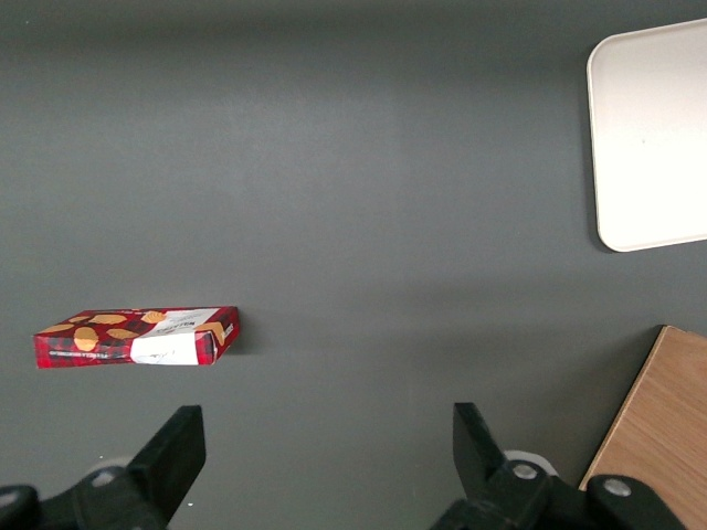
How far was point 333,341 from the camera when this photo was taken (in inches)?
22.73

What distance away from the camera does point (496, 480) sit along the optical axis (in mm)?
95

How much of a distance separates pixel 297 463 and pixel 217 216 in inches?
14.20

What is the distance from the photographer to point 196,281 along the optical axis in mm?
564

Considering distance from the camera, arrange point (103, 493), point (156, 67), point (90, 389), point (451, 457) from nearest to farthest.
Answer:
1. point (103, 493)
2. point (156, 67)
3. point (90, 389)
4. point (451, 457)

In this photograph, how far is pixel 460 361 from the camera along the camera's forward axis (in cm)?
58.0

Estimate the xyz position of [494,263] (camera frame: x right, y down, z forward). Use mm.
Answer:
(180, -10, 558)

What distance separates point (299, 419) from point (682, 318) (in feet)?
1.746

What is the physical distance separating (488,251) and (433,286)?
0.085 metres

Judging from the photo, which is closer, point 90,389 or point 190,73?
point 190,73

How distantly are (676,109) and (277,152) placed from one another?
49.9 cm

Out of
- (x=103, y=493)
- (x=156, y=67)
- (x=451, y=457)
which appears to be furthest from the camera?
(x=451, y=457)

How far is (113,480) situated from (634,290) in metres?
0.626

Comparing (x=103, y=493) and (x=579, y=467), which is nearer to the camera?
(x=103, y=493)

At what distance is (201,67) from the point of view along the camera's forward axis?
0.529 meters

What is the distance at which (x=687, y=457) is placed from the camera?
1.557 feet

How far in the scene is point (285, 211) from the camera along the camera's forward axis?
55.1cm

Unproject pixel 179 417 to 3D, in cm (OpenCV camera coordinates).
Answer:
(-5.4, 4.5, 13.0)

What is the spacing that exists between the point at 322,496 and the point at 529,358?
0.354 m

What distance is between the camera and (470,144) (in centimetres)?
53.6

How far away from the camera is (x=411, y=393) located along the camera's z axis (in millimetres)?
588

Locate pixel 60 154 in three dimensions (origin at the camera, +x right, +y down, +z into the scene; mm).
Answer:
(-379, -149, 544)

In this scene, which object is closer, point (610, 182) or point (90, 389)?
point (610, 182)
